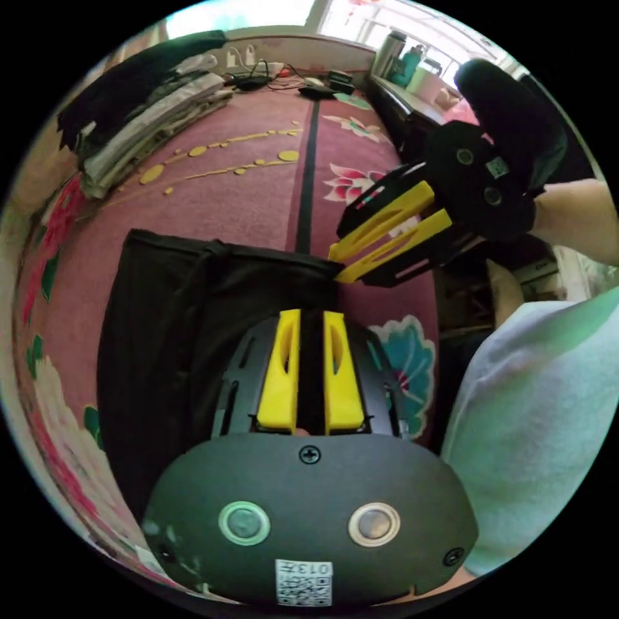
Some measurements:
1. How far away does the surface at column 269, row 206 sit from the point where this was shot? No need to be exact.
I'd say 8 inches.
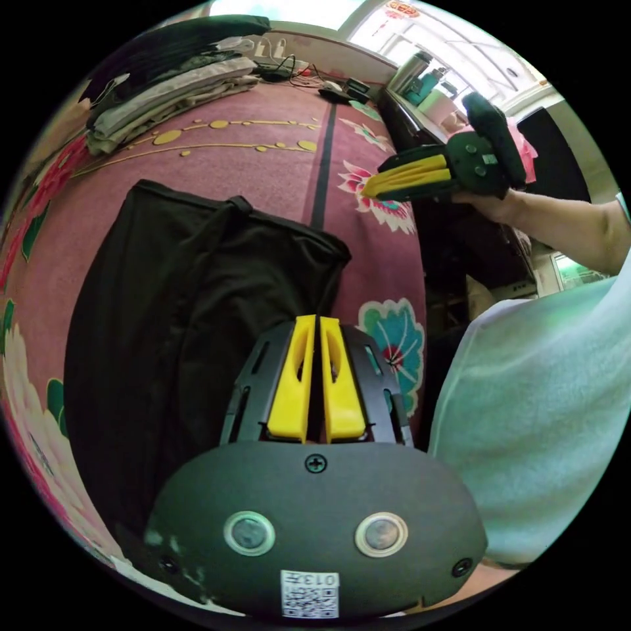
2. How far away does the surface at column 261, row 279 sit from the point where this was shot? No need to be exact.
I'd say 6 inches.
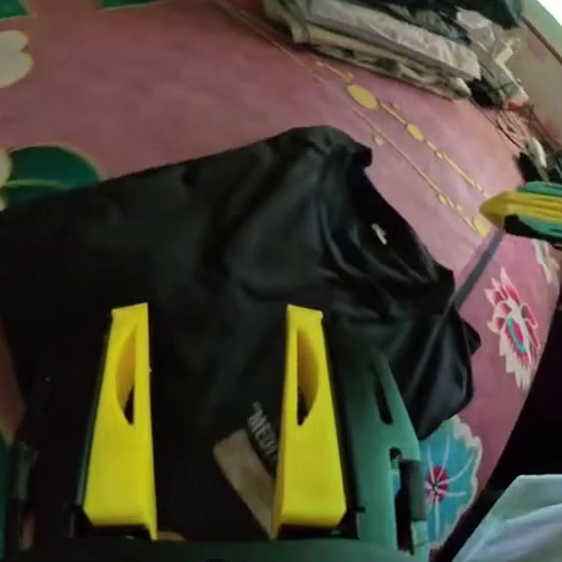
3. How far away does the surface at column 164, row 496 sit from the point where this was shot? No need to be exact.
I'd say 7 inches.
